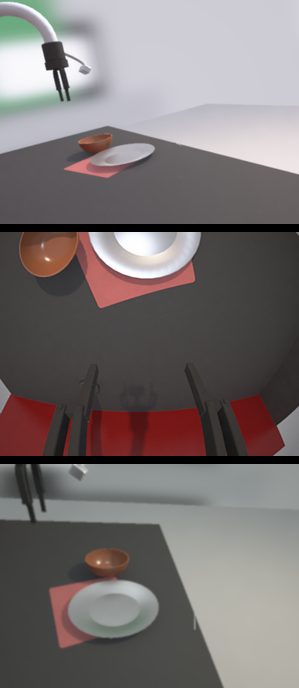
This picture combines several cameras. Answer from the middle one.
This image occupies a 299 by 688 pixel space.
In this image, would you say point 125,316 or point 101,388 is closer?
point 125,316

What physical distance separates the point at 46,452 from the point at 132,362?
44.0 cm

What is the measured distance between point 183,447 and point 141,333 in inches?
23.29

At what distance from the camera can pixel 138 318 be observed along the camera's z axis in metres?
0.396

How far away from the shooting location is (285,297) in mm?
401

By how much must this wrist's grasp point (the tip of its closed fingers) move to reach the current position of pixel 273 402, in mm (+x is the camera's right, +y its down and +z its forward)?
(931, 397, 571)

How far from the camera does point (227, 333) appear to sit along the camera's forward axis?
0.469 meters

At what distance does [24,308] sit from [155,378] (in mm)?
545

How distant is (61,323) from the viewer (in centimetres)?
37.0

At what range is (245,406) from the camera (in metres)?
0.773

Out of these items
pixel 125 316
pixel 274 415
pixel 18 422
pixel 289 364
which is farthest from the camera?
pixel 274 415

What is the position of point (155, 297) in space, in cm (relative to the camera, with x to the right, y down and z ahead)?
(1.9, -12.6, 36.6)

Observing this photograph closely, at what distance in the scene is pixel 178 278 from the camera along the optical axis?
0.343 m

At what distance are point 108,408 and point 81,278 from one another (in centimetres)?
62.1

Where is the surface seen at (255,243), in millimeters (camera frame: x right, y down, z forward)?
(353, -312, 283)

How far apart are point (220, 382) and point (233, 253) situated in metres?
0.577

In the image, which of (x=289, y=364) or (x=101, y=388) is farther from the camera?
(x=289, y=364)

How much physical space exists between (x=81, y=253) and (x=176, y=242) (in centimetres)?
23.4

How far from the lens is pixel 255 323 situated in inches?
18.10

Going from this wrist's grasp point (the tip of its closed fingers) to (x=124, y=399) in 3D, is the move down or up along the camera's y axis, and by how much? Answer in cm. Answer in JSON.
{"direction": "down", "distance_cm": 23.6}

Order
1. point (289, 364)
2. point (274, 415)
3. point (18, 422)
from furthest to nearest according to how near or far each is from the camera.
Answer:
point (274, 415) > point (289, 364) > point (18, 422)

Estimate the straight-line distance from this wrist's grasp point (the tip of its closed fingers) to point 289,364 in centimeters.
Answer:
107.4

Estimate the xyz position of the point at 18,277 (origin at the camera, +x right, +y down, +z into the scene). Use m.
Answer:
(-0.377, -0.203, 0.254)

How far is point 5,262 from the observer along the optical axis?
0.210 meters

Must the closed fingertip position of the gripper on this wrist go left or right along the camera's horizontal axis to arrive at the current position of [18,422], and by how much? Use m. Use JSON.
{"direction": "left", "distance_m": 0.705}

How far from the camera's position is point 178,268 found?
30.9 centimetres

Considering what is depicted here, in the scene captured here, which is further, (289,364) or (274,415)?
(274,415)
